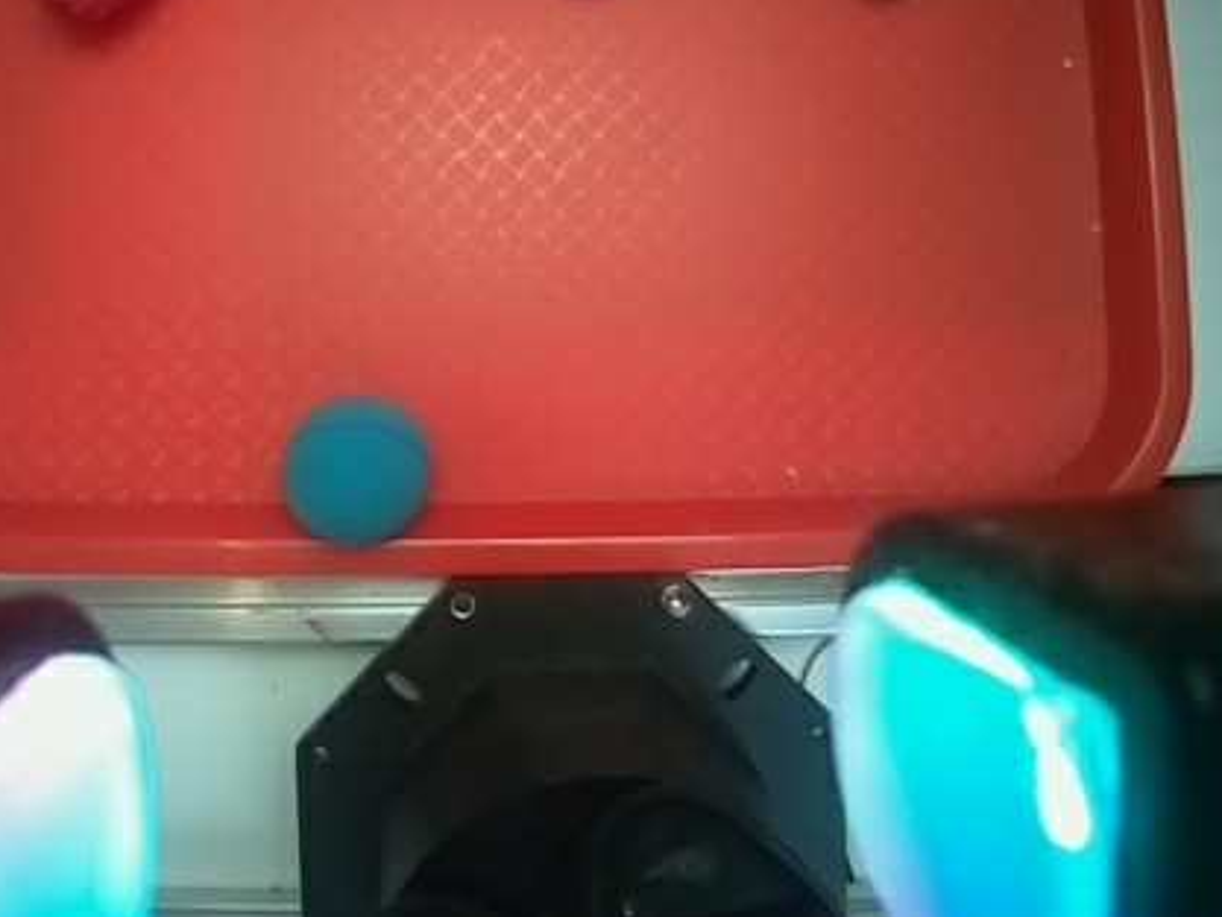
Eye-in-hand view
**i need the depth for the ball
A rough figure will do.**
~10 inches.

